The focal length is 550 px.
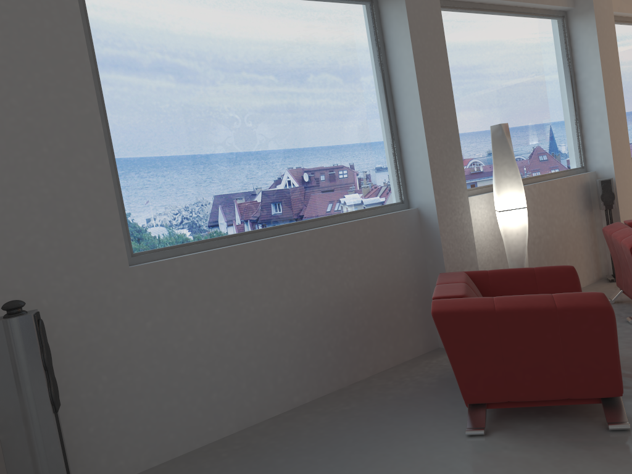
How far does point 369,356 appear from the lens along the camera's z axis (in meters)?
4.22

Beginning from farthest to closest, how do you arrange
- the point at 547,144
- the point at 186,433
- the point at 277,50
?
the point at 547,144, the point at 277,50, the point at 186,433

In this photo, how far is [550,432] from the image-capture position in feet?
9.48

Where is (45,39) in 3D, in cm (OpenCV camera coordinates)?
(-149, -109, 302)

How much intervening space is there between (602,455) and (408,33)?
3206 millimetres

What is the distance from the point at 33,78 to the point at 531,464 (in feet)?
10.6

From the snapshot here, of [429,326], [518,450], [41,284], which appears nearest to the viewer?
[518,450]

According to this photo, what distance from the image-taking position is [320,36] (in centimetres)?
422

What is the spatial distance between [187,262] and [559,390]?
2.27 metres

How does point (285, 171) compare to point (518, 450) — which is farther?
point (285, 171)

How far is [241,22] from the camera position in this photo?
151 inches

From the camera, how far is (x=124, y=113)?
11.1 feet

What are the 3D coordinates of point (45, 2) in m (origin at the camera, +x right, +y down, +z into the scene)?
(-1.49, -1.30, 3.02)

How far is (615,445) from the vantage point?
8.72 feet

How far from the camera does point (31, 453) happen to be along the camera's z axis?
2.53m

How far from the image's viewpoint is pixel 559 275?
373cm

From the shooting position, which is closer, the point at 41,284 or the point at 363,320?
the point at 41,284

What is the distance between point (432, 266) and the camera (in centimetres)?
454

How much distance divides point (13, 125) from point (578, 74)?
18.6ft

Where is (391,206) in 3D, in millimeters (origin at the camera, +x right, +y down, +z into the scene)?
(626, -253, 4532)

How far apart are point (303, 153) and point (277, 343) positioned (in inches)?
55.3

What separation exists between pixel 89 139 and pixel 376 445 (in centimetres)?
238

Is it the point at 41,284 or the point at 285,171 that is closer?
the point at 41,284
